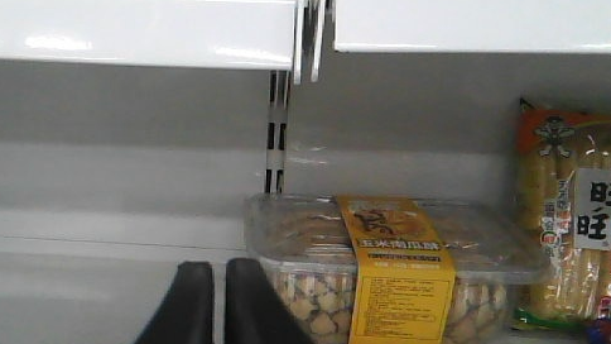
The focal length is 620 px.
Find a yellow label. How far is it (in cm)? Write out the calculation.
Position in the image: (405, 283)
Opposite edges: (357, 277), (454, 270)
Size in the image = √((454 − 357)² + (277 − 270)²) = 97 px
Actual size ≈ 7.2 cm
Distance from the camera = focal length × actual size ÷ size in the image = 620 × 7.2 ÷ 97 = 46.0 cm
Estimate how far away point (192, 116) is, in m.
0.63
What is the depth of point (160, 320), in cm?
9.2
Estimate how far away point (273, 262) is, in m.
0.49
